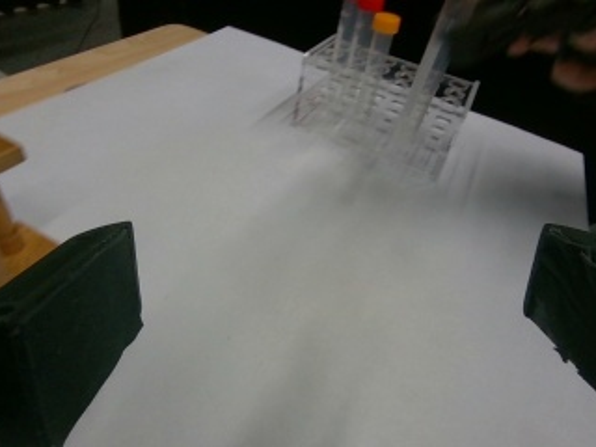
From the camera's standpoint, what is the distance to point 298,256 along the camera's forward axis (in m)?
0.288

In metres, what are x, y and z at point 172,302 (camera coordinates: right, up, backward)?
(-0.076, -0.048, -0.243)

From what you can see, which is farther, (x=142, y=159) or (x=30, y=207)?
(x=142, y=159)

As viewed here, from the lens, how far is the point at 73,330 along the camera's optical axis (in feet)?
0.218

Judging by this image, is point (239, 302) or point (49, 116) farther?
point (49, 116)

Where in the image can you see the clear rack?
[384, 99]

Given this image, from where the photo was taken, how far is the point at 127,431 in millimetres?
189

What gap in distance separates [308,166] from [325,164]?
0.055 ft

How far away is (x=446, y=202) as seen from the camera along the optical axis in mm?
363

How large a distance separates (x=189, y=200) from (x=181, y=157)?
0.058m

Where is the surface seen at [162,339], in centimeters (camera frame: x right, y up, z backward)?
(-7.6, -6.5, -22.5)

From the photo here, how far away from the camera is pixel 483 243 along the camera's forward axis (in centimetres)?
33.0

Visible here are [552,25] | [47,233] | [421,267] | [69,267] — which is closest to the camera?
[69,267]

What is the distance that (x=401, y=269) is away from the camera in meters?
0.295

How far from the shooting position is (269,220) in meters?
0.309

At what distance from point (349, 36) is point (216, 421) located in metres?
0.350

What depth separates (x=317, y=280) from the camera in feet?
0.901

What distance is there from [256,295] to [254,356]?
0.043 m
